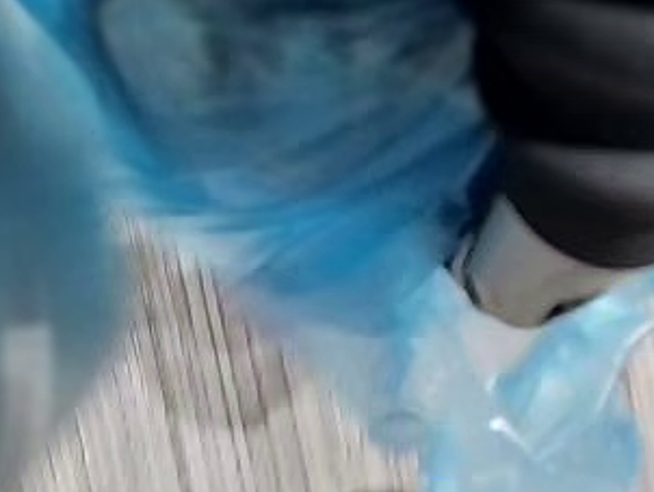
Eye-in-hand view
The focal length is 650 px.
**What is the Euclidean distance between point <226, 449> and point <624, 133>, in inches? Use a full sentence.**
The Euclidean distance from point <226, 449> to point <624, 133> measures 23.3 inches.

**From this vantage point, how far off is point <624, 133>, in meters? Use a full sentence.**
Looking through the camera, point <624, 133> is about 0.054 meters away.

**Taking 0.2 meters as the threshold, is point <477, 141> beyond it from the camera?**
No.

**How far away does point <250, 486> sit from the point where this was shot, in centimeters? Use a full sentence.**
Point <250, 486> lies at roughly 60.6 centimeters from the camera.

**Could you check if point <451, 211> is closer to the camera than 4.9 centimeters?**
No.

